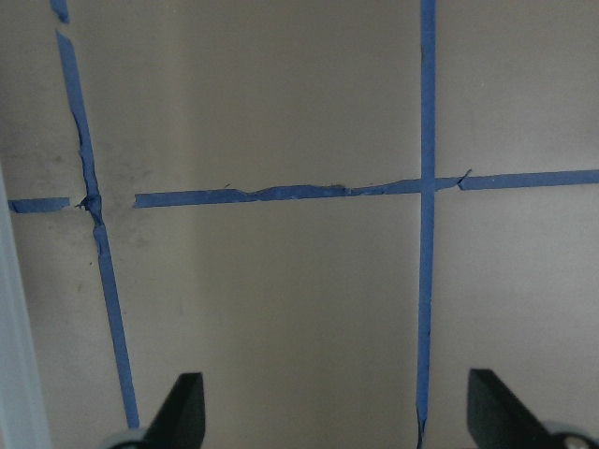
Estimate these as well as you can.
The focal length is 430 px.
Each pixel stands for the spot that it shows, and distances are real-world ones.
The distance from the point at (216, 353) to the point at (378, 112) is 0.22 m.
The point at (480, 327) and the point at (39, 312) sit about 0.34 m from each other.
The z-distance from the camera to the point at (436, 114) is 0.30 m.
